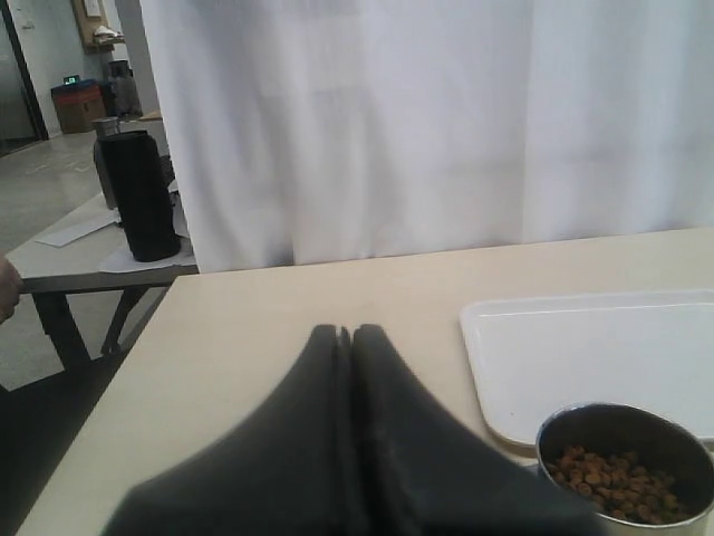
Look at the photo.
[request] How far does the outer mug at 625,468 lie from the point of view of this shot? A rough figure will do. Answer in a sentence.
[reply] From where the picture was taken, the outer mug at 625,468 is about 343 millimeters away.
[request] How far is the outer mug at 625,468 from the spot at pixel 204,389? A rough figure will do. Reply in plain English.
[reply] Straight-line distance, the outer mug at 625,468 to the spot at pixel 204,389: 363 millimeters.
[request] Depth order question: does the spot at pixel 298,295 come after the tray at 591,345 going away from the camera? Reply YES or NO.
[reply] YES
